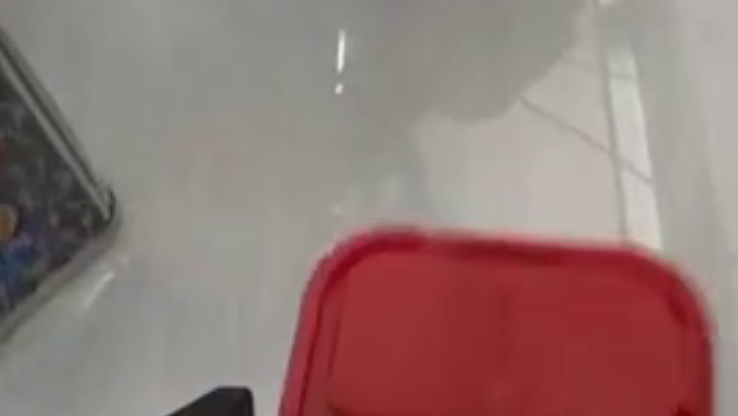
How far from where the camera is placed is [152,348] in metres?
0.185

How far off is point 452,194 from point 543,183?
0.020 m

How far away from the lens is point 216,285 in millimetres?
191

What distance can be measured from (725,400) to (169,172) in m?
0.130

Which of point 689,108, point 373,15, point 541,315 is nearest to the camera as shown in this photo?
point 541,315

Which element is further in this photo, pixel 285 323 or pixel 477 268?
pixel 285 323

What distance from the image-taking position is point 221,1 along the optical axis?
0.770ft

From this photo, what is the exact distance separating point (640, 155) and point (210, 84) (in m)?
0.103

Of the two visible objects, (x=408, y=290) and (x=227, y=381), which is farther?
(x=227, y=381)

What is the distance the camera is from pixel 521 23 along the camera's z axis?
8.73 inches

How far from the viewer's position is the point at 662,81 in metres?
0.209

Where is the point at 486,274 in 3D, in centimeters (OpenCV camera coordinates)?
(1.3, 0.7, 9.9)

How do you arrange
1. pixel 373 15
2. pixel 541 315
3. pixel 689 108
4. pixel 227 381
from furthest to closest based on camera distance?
pixel 373 15
pixel 689 108
pixel 227 381
pixel 541 315

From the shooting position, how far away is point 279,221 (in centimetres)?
19.8

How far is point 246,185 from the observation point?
8.01 inches

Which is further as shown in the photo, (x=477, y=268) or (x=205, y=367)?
(x=205, y=367)

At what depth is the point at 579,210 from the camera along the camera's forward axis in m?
0.192

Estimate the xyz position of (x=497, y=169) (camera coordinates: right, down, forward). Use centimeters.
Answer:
(2.9, -0.8, 20.0)

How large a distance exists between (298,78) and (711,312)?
11.0 cm

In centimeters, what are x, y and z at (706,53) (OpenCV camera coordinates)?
(8.1, -3.7, 21.1)

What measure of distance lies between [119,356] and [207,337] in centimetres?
1.8

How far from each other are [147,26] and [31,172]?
0.068 m

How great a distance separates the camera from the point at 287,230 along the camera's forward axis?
19.6 cm
